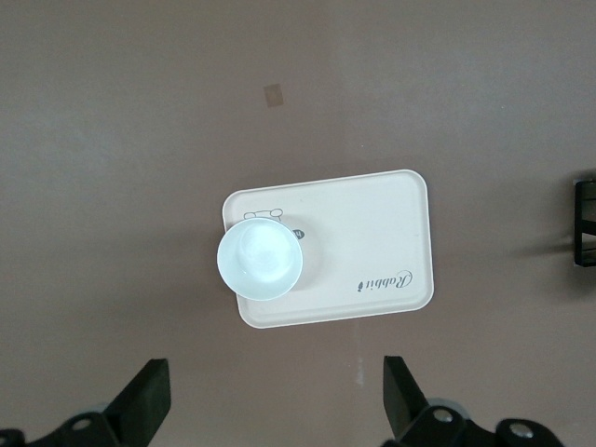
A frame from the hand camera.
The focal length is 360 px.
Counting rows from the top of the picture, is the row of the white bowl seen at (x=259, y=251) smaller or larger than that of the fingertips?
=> The row number is smaller for the white bowl seen at (x=259, y=251).
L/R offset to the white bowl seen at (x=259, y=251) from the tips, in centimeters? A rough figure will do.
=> From here, 5 centimeters to the left.
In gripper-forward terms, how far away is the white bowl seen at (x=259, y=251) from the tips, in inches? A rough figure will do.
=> Close to 15 inches.
